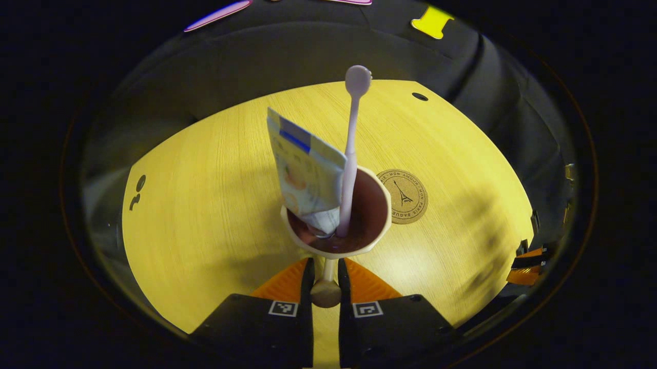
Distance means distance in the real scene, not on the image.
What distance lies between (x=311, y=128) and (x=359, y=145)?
0.314 ft

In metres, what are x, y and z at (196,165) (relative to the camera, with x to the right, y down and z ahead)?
(-0.258, -0.053, 0.249)

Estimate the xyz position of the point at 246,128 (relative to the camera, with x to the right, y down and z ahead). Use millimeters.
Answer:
(-166, -141, 288)

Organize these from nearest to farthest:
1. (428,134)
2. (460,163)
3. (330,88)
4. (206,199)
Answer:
(206,199) → (460,163) → (428,134) → (330,88)

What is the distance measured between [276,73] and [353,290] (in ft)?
1.457

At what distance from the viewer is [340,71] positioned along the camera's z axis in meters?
0.330

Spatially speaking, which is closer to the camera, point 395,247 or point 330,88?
point 395,247

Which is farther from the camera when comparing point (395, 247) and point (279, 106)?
point (279, 106)

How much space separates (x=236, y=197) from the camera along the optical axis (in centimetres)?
22.2

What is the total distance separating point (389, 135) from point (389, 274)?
10.60 inches

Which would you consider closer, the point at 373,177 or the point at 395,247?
the point at 373,177

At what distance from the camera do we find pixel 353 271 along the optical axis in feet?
0.373

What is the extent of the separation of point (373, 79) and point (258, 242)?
1.890ft

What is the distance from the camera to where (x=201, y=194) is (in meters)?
0.223

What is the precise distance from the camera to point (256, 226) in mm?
204

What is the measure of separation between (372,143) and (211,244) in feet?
1.061

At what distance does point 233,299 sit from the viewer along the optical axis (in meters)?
0.060

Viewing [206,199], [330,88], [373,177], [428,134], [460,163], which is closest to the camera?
[373,177]

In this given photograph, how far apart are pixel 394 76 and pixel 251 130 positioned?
0.496 metres

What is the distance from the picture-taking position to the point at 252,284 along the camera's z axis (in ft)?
0.545

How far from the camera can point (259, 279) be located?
0.559ft

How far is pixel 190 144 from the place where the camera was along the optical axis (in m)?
0.276

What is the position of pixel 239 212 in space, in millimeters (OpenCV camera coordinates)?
(-125, 38, 212)
